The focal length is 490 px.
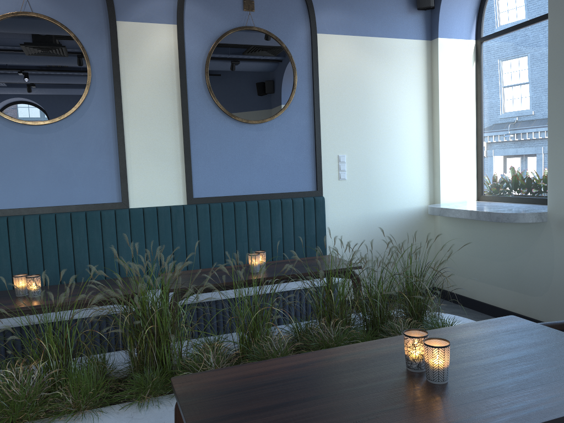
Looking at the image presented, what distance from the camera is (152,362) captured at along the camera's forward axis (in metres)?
2.20

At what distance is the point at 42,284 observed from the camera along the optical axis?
384 cm

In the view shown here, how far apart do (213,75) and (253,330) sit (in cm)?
266

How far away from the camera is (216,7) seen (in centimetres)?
425

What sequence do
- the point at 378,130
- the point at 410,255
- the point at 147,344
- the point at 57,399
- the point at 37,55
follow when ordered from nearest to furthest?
the point at 57,399 < the point at 147,344 < the point at 410,255 < the point at 37,55 < the point at 378,130

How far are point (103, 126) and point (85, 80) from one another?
1.28ft

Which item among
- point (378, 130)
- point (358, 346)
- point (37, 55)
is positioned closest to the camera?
point (358, 346)

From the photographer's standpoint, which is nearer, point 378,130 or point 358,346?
point 358,346

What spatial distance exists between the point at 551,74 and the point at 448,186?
1605 millimetres

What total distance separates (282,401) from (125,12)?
3.62 meters

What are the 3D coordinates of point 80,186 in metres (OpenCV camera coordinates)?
(-1.63, -0.20, 3.96)

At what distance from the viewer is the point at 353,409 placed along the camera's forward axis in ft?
4.37

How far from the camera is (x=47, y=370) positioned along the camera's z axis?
6.88 feet

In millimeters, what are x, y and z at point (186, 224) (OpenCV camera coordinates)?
(-817, 116, 4201)

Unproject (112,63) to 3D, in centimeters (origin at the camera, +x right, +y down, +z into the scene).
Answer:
(-138, -121, 398)

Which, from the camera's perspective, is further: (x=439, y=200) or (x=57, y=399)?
(x=439, y=200)

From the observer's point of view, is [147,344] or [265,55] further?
[265,55]

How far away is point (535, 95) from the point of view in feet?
14.7

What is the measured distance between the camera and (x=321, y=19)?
4593 mm

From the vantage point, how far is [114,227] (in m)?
4.00

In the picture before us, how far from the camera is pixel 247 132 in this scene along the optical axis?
14.5ft

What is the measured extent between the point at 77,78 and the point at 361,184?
272cm

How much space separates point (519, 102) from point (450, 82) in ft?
2.30
